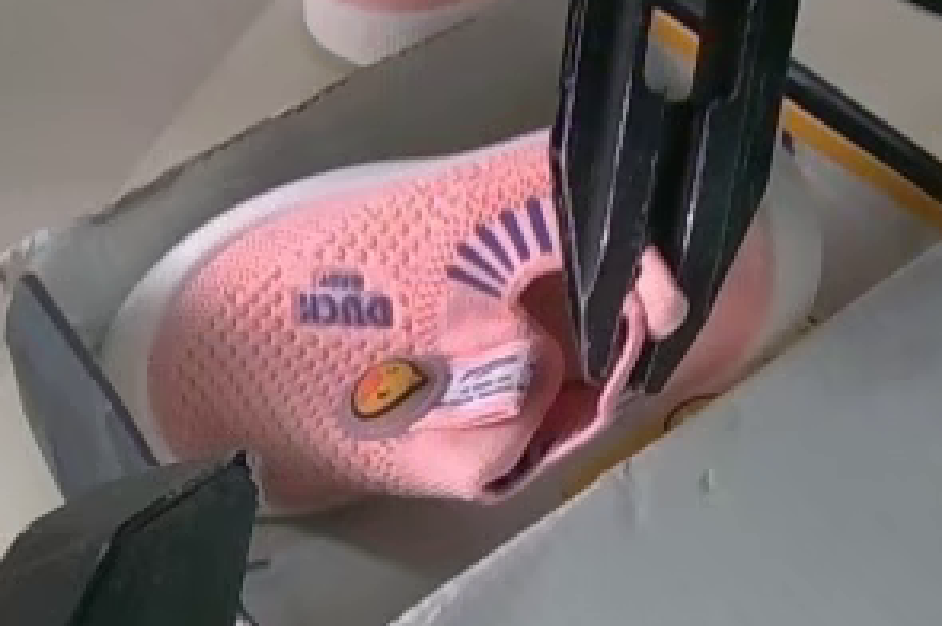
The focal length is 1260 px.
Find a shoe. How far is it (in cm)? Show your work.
Location: (365, 333)
Edge pixels: (118, 392), (817, 257)
Apparent span = √((817 − 118)² + (392 − 257)²) = 712 px
True span ≈ 14.6 cm
Depth = focal length × true span / apparent span = 1260 × 14.6 / 712 = 25.8 cm
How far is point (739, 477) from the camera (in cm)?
21.6
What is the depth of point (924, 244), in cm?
27.4
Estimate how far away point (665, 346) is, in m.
0.234
